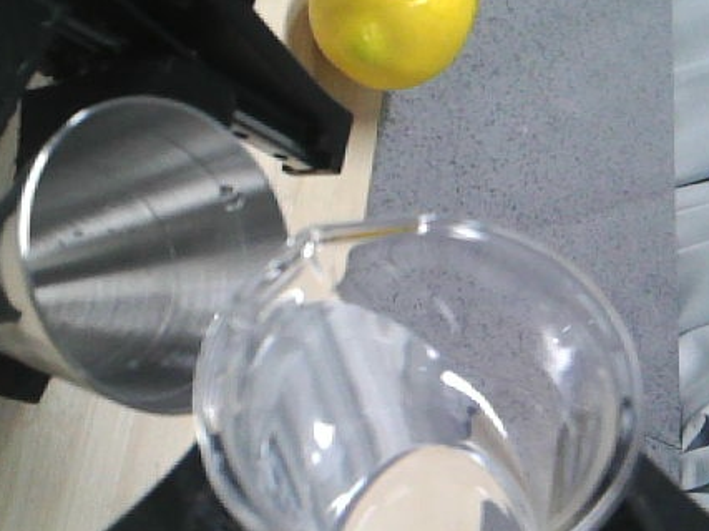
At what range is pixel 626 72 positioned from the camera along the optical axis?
0.582m

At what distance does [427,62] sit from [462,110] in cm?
13.1

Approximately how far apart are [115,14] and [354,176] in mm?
193

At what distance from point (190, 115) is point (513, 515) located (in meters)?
0.081

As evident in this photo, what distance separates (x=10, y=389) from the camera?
17.2 centimetres

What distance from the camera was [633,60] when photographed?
0.595 metres

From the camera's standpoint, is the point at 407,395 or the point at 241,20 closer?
the point at 407,395

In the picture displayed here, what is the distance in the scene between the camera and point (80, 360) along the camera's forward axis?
0.125 m

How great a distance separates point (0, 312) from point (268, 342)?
45mm

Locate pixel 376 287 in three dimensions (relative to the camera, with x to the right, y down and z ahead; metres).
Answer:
(0.003, 0.003, 0.116)

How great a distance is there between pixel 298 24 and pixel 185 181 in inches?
8.35

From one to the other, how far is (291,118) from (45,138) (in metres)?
0.067

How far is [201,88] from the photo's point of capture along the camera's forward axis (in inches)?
6.45

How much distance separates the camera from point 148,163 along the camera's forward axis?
131 mm

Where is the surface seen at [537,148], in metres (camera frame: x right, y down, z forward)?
(0.109, -0.070, 0.477)

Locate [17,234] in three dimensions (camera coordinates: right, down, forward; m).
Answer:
(-0.048, -0.004, 0.122)

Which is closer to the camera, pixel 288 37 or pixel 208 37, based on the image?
pixel 208 37

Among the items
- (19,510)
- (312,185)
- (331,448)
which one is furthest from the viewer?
(312,185)

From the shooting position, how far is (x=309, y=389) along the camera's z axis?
0.388 ft

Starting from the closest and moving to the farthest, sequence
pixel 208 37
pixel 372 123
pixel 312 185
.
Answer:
pixel 208 37
pixel 312 185
pixel 372 123

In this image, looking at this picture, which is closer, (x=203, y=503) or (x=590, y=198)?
(x=203, y=503)

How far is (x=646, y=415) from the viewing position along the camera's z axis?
1.688 ft

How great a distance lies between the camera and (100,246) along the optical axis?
131 mm
